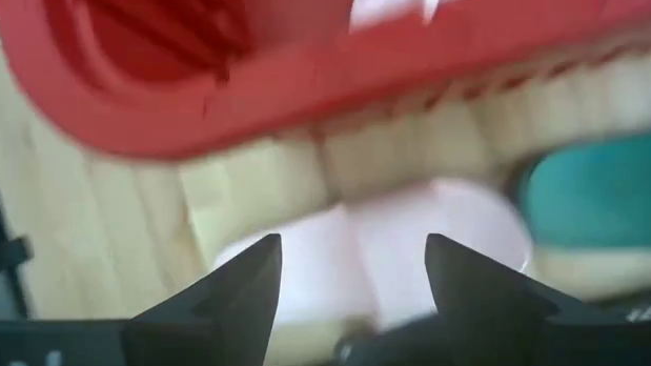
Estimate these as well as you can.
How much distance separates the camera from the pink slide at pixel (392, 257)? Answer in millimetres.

231mm.

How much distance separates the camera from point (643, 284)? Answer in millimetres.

257mm.

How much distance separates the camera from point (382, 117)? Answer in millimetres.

283mm.

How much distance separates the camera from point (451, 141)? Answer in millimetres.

277mm.

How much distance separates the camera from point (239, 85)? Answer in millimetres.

91mm.

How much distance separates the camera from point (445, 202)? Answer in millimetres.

245mm.

